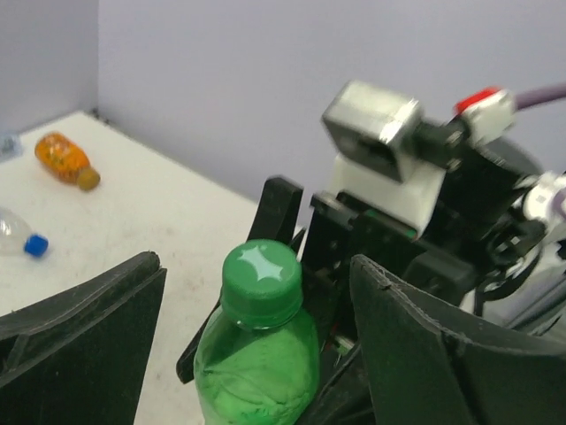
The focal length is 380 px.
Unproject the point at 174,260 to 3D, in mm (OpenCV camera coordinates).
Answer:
(-182, 81, 632)

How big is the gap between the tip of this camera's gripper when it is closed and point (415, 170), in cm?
9.6

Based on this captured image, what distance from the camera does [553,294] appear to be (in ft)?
2.23

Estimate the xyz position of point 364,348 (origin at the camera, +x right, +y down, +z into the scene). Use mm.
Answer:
(26, 44, 124)

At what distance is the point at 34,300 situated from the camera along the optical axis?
50.5 centimetres

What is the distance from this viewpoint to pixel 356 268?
13.6 cm

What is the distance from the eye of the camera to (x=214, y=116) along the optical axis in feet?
2.63

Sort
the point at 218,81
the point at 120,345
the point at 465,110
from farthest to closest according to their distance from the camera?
the point at 218,81 > the point at 465,110 > the point at 120,345

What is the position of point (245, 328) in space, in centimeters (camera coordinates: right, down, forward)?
(-1.4, 4.4, 14.3)

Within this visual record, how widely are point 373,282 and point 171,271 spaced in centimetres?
54.6

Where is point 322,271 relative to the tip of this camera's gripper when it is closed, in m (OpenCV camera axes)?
(0.035, 0.016, 0.081)

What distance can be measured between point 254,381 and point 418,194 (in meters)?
0.12

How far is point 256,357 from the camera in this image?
0.481 ft

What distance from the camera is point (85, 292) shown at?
0.318 ft

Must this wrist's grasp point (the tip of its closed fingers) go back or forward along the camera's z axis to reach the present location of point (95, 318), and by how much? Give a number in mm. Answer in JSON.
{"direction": "back", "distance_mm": 59}

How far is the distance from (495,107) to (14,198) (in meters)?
0.71

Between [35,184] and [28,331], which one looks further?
[35,184]

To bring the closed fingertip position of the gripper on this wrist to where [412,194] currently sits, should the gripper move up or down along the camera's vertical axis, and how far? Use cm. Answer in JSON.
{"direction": "up", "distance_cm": 2.8}

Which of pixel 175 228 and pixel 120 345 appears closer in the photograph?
pixel 120 345

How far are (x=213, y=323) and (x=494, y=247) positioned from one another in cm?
21.5

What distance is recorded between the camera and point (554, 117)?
0.61 m

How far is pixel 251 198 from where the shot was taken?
2.856 feet

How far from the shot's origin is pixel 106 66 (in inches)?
33.04

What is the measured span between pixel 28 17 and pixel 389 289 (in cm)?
79.5

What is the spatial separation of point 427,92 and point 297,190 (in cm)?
51.7

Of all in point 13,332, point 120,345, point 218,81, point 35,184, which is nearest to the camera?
point 13,332

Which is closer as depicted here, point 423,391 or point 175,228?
point 423,391
